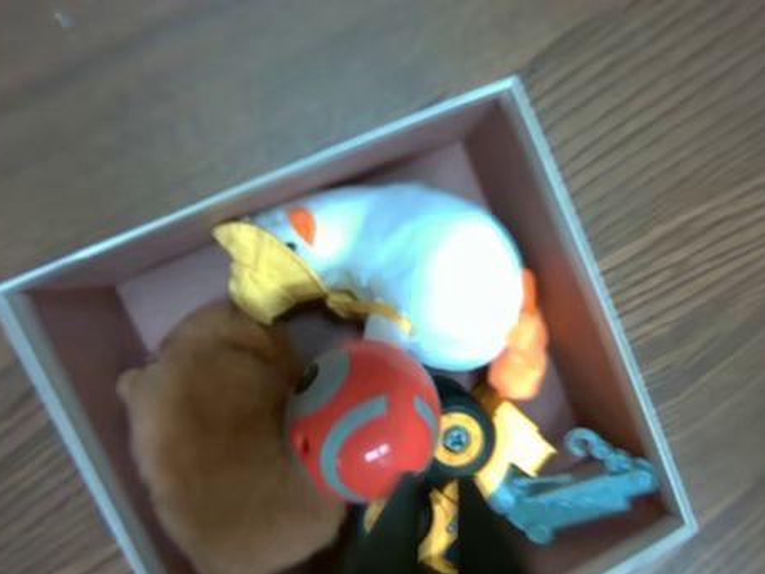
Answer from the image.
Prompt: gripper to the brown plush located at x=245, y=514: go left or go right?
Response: left

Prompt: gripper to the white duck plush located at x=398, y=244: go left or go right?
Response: left

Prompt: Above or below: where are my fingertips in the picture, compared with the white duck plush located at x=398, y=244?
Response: below

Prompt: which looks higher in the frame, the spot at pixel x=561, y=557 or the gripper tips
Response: the gripper tips

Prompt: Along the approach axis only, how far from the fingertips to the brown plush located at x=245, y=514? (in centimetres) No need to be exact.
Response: 7

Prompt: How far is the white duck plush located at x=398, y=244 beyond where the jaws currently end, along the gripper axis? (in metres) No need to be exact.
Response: 0.14

